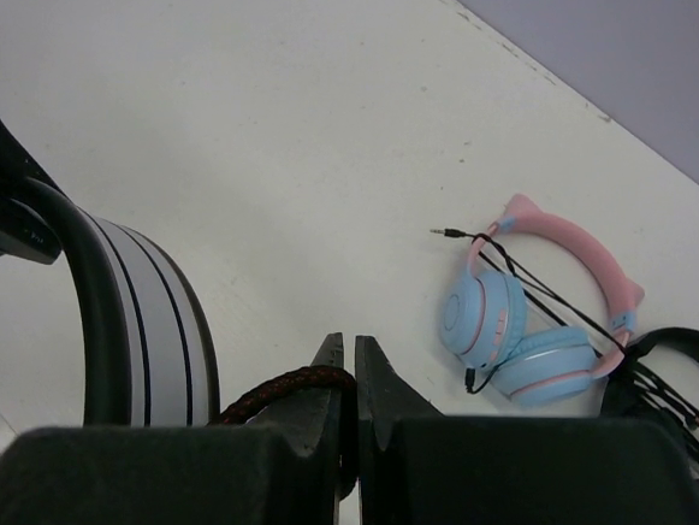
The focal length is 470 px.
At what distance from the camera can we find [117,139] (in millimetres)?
486

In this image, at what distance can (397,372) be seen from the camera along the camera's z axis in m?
0.430

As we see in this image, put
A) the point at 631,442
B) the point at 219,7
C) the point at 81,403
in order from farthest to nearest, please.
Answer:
1. the point at 219,7
2. the point at 81,403
3. the point at 631,442

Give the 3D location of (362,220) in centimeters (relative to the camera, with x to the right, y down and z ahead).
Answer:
(1.4, -4.2, 48.7)

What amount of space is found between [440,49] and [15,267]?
1.736 ft

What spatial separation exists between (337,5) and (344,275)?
1.216 ft

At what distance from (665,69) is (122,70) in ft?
1.961

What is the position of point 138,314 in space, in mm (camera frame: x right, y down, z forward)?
(-49, 12, 111)

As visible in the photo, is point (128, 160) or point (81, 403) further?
point (128, 160)

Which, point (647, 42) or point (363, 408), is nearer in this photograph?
point (363, 408)

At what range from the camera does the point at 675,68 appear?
505mm

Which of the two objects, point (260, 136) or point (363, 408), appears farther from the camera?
point (260, 136)

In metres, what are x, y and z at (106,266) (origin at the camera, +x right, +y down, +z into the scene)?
(-0.056, 0.001, 0.108)

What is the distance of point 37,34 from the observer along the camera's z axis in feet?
1.717

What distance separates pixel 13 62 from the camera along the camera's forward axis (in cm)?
50.6

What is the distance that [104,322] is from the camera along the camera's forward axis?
10.1cm

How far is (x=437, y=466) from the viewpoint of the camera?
0.032 meters

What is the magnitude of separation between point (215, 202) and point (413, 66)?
299 mm

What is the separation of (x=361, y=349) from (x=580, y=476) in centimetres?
10.2

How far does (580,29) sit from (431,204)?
0.925 feet

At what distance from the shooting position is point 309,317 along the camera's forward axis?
43.9 centimetres

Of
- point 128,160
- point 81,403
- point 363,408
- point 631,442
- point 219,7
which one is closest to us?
point 631,442

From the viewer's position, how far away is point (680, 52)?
492 mm
